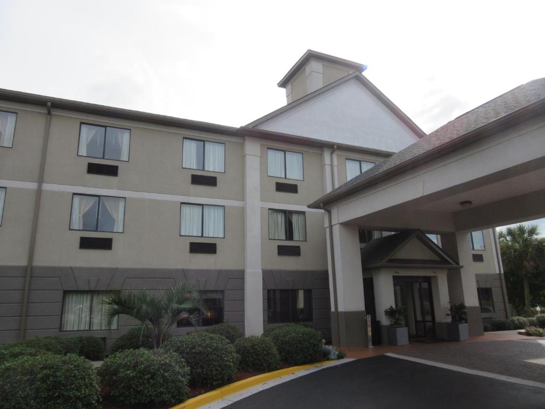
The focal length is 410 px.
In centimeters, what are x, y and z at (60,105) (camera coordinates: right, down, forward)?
(-816, -380, 1585)

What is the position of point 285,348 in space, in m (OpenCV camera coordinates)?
(0.35, 4.05, 11.64)

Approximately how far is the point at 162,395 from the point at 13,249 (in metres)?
9.69

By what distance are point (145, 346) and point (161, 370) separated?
4.34 meters

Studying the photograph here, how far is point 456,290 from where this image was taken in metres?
18.0

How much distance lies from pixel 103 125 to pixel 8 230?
5.23 metres

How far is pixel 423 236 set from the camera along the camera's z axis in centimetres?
1705

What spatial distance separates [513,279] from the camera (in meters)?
31.8

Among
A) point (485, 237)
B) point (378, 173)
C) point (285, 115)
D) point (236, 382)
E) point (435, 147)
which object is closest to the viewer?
point (236, 382)

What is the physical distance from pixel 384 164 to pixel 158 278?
971 cm

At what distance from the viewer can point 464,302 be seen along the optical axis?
17734 millimetres

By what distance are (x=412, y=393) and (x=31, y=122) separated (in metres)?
15.5

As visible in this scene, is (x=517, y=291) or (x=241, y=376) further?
(x=517, y=291)

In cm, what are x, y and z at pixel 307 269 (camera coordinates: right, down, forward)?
(161, 295, 1877)

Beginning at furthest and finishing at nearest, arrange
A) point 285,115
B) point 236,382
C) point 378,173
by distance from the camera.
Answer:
point 285,115 → point 378,173 → point 236,382

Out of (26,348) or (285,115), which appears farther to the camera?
(285,115)

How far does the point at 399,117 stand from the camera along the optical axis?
24031 mm

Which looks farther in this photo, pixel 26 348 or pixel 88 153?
pixel 88 153

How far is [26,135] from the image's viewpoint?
1532 centimetres

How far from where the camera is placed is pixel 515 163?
374 inches

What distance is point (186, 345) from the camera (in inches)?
372

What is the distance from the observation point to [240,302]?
676 inches

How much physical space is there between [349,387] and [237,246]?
9.35 metres
